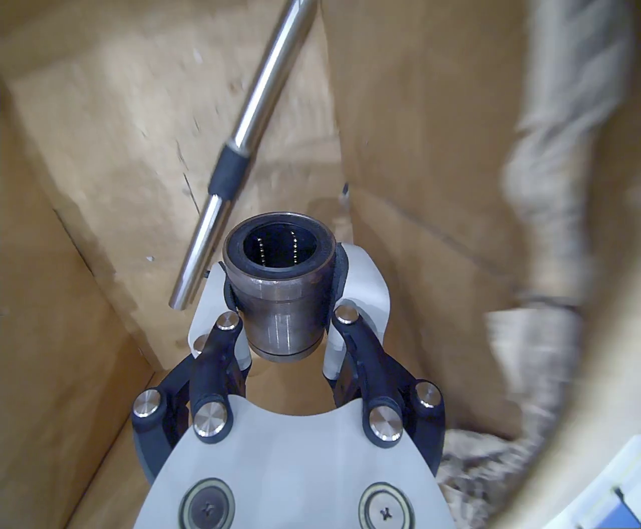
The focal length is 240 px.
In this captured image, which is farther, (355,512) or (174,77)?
(174,77)

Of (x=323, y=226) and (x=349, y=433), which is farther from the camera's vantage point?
(x=323, y=226)

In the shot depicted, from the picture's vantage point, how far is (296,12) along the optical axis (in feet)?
0.400

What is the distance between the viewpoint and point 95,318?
0.615 ft

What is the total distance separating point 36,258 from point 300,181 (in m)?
0.185

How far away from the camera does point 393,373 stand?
0.073 m

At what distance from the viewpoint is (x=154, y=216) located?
175 mm

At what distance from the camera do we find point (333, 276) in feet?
0.346

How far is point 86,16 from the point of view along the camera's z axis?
120 millimetres

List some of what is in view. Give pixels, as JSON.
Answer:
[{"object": "bearing", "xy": [279, 261]}]

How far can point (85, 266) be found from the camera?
187 millimetres

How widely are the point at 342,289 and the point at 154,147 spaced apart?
154mm

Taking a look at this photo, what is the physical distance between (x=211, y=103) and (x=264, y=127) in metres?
0.035

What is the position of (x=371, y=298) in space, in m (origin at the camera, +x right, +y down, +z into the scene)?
(0.025, 0.015, 0.092)

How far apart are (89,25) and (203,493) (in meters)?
0.225

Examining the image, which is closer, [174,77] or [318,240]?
[318,240]

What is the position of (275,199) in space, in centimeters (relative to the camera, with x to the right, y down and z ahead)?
(-2.2, -4.2, 17.3)

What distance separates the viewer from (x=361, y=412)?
6.2cm
